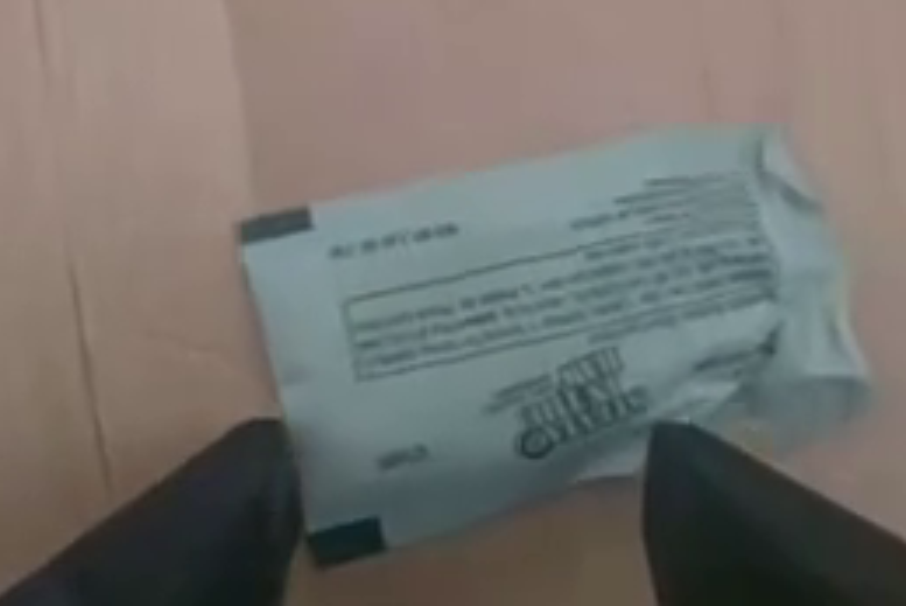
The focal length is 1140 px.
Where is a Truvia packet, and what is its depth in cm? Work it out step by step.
Location: (550, 303)
Edge pixels: (281, 394), (840, 261)
Size in the image = √((840 − 281)² + (394 − 261)²) = 575 px
Real size ≈ 5.6 cm
Depth = focal length × real size ÷ size in the image = 1140 × 5.6 ÷ 575 = 11.1 cm
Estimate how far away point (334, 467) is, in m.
0.106
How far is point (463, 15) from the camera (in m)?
0.109
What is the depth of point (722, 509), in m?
0.085
